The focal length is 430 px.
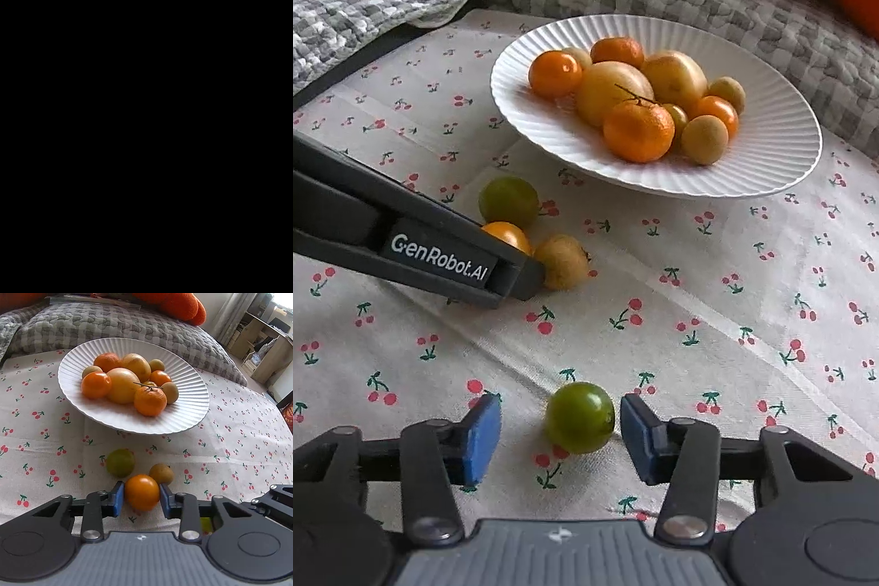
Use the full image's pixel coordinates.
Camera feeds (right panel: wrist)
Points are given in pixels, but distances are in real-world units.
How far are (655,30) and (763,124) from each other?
0.119 meters

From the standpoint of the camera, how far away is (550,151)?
19.1cm

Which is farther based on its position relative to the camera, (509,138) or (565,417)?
(509,138)

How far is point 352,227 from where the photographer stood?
2.75 inches

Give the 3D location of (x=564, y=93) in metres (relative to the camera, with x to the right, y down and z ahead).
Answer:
(-0.011, -0.117, 0.230)

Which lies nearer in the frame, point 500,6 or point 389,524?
point 389,524

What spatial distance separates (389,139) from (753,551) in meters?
0.292

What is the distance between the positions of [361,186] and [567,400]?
0.358ft

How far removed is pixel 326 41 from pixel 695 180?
320 mm

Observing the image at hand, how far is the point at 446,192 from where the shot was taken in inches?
9.03

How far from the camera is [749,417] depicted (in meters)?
0.174

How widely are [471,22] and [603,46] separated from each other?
0.631 ft

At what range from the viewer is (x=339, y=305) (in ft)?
0.610

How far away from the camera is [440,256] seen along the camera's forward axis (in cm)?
9.2

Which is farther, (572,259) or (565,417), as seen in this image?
(572,259)

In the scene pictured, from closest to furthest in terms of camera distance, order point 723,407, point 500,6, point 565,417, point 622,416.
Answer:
point 622,416
point 565,417
point 723,407
point 500,6

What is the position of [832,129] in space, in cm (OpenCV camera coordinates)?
(21.2, -14.0, 29.8)

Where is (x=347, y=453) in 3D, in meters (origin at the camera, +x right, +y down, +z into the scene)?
(-0.048, 0.032, 0.072)

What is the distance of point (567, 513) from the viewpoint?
149 mm

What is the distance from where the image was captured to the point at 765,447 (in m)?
0.081

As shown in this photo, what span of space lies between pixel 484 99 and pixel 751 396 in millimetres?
260

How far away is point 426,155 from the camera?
0.245 metres

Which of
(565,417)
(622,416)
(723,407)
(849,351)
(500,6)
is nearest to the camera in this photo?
(622,416)
